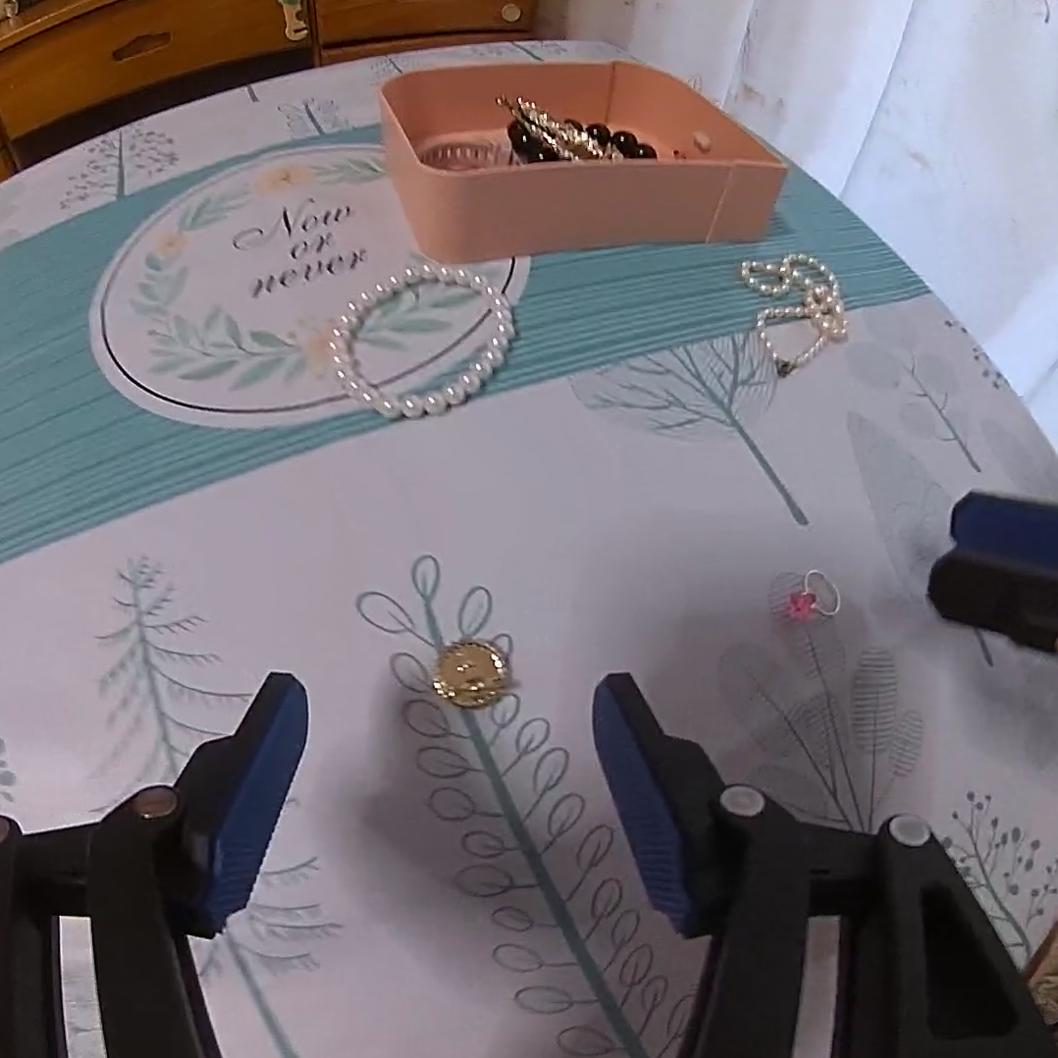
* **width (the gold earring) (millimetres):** 22
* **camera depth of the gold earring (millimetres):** 162
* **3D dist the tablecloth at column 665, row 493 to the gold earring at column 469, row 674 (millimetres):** 88
